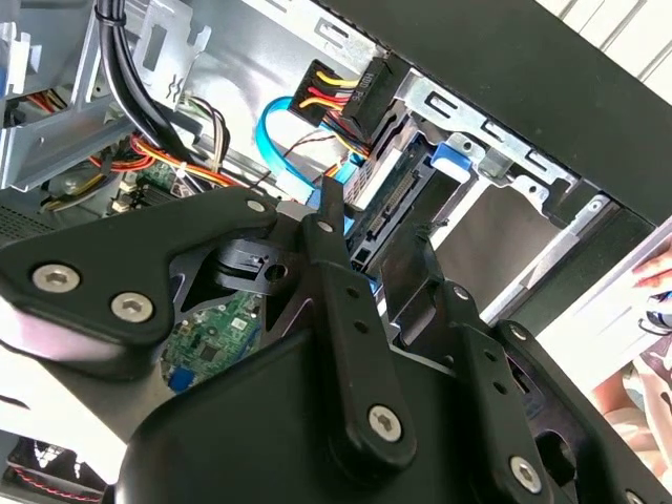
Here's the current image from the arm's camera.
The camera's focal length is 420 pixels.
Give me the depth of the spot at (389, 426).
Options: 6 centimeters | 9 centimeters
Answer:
6 centimeters
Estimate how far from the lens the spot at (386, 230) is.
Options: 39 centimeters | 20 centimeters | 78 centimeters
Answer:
20 centimeters
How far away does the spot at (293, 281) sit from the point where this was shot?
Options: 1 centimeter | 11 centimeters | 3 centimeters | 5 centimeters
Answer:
11 centimeters
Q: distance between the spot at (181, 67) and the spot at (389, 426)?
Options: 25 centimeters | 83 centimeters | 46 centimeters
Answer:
25 centimeters
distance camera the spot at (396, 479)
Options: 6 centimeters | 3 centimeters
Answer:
6 centimeters
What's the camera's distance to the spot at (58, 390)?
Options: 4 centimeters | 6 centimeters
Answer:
6 centimeters
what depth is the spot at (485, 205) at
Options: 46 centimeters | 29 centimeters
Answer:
29 centimeters
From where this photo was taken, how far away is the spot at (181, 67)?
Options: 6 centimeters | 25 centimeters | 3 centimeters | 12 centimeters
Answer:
25 centimeters
